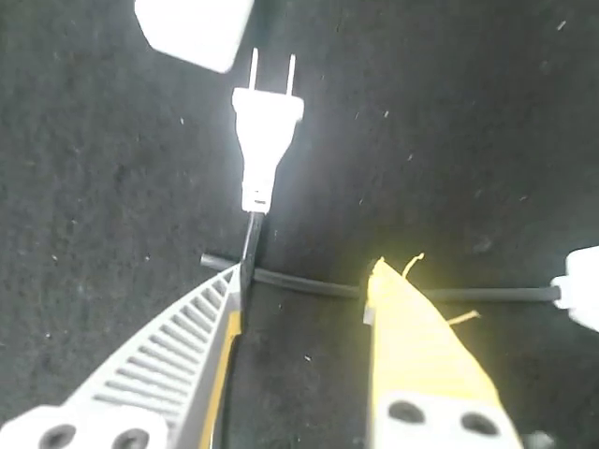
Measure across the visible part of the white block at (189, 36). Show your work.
True size ~ 3.2 cm
Opposite edges: (145, 36), (241, 36)
Size in the image = 241 - 145 = 96 px
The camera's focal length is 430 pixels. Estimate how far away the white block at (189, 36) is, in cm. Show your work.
Distance from the camera = focal length * true size / size in the image = 430 * 3.2 / 96 = 14.3 cm
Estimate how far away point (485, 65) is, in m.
0.16
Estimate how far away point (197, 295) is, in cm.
11.0
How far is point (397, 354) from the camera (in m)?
0.09
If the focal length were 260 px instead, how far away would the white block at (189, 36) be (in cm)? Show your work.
Distance from the camera = focal length * true size / size in the image = 260 * 3.2 / 96 = 8.7 cm
